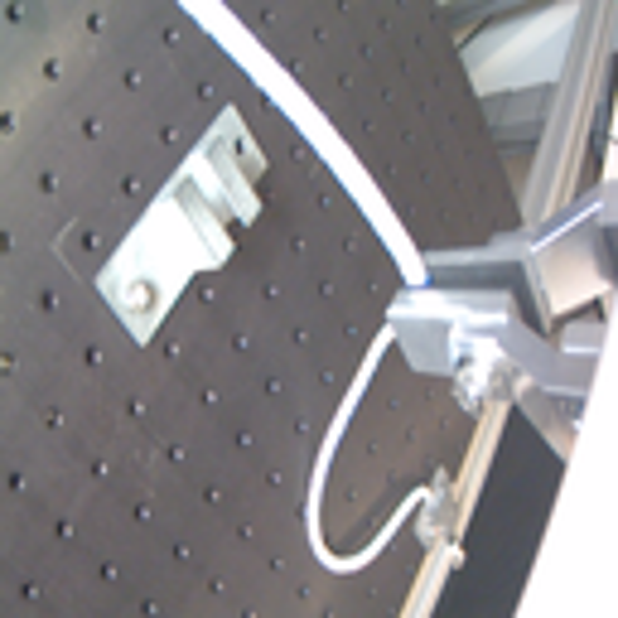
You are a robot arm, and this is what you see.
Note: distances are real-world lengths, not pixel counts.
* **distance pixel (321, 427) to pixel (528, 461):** 26.0 cm
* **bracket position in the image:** (181, 219)
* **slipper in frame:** N
